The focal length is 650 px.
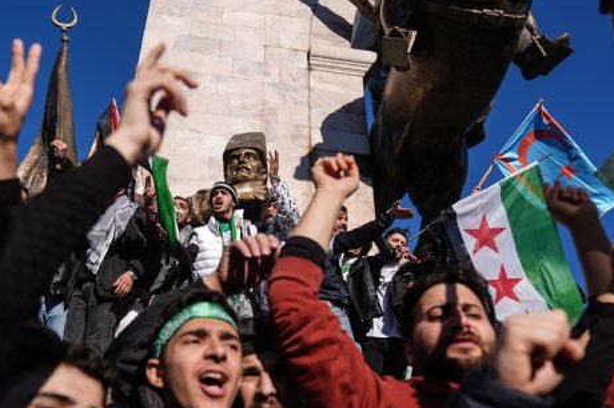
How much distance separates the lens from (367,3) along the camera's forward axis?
25.4ft

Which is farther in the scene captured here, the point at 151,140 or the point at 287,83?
the point at 287,83

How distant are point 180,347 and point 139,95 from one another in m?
0.93

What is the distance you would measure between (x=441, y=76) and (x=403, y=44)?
2.19 feet

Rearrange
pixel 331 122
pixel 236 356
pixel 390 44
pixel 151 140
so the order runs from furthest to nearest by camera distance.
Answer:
pixel 331 122, pixel 390 44, pixel 236 356, pixel 151 140

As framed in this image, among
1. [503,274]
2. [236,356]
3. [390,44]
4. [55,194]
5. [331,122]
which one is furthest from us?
[331,122]

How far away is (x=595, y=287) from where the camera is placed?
228 cm

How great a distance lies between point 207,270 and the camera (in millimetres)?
4809

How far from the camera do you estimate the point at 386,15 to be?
6141 millimetres

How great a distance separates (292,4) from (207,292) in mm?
7284

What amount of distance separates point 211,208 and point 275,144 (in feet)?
7.69

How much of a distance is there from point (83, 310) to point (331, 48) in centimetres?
522

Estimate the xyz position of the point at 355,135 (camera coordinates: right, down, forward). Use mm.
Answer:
(593, -845, 8172)

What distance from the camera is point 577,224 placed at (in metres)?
2.48

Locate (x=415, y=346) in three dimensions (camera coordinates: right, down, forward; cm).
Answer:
(40, 53, 242)

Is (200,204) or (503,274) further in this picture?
(200,204)

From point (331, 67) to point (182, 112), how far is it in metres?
7.08

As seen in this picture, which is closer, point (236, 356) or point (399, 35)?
point (236, 356)

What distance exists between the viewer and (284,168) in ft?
24.9

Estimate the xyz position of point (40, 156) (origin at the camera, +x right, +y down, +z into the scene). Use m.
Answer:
(-2.61, -0.47, 6.23)

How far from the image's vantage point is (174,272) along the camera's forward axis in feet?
17.1

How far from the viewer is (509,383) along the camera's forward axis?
129cm

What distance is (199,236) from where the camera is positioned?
5057mm
